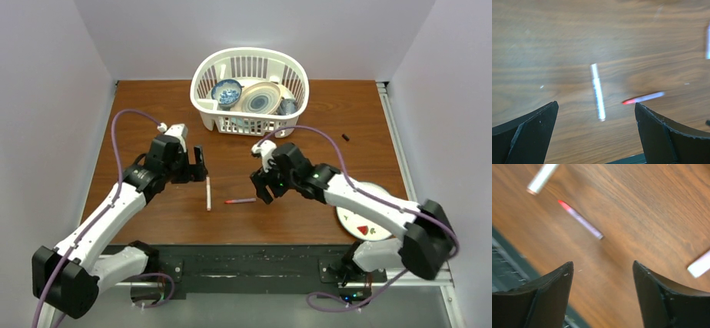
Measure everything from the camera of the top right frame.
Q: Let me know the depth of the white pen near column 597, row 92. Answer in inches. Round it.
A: 11 in
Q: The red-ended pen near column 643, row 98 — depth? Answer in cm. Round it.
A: 31 cm
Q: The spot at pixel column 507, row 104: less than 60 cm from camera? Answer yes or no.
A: yes
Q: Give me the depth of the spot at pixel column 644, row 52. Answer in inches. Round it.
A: 12 in
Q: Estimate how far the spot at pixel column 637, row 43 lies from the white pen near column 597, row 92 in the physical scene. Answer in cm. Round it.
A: 14 cm
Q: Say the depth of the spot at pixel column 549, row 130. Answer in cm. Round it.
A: 13 cm
